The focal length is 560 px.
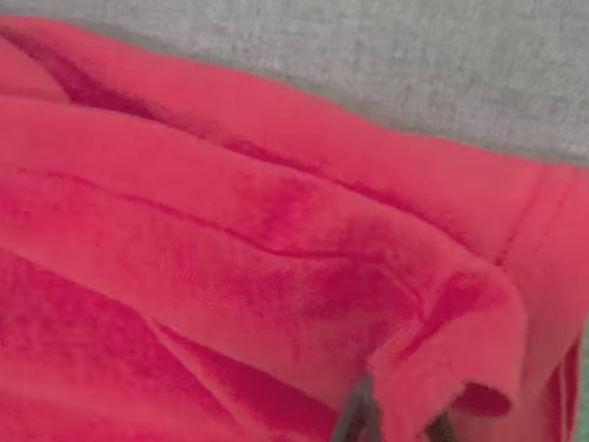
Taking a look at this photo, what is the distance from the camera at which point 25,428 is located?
0.456 feet

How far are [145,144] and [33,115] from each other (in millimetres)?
26

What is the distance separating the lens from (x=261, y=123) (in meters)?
0.124

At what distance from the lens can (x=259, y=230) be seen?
118 millimetres

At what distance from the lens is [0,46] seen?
0.140 meters

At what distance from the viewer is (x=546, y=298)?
10.0 cm

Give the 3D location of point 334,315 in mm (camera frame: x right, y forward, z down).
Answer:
(8, 111, 19)

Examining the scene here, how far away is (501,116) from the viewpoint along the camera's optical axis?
120mm

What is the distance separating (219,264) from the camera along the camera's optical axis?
11.9 centimetres

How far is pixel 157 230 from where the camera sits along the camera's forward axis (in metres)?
0.124

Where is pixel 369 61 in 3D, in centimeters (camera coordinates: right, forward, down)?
(1.7, 13.1, -3.6)

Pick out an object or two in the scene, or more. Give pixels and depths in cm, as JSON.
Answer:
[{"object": "red hem", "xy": [562, 247], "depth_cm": 10.1}]

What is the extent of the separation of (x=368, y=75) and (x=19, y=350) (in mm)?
102

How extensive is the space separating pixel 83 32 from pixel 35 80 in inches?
0.61

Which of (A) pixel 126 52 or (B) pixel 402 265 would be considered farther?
(A) pixel 126 52

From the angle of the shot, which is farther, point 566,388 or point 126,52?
point 126,52
